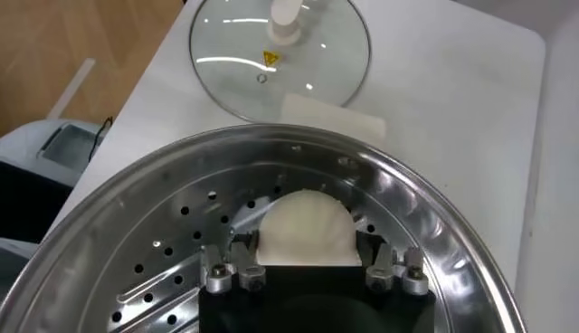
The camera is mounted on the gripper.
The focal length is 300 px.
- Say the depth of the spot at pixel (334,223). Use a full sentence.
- From where the picture was taken, the spot at pixel (334,223) is about 23.2 cm away.
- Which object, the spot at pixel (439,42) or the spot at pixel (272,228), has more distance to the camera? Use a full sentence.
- Of the spot at pixel (439,42) and the spot at pixel (272,228), the more remote from the camera is the spot at pixel (439,42).
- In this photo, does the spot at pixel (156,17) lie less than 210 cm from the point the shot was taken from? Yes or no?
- yes
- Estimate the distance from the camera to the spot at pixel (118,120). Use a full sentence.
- The camera sees the spot at pixel (118,120) at a depth of 42.1 cm.
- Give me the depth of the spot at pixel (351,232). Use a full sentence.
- Seen from the camera, the spot at pixel (351,232) lies at a depth of 23.5 cm.
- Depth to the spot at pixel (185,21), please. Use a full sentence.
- The estimated depth of the spot at pixel (185,21) from the camera is 48.1 cm.
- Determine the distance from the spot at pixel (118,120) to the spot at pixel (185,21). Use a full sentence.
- The actual distance between the spot at pixel (118,120) and the spot at pixel (185,21) is close to 19.5 cm.
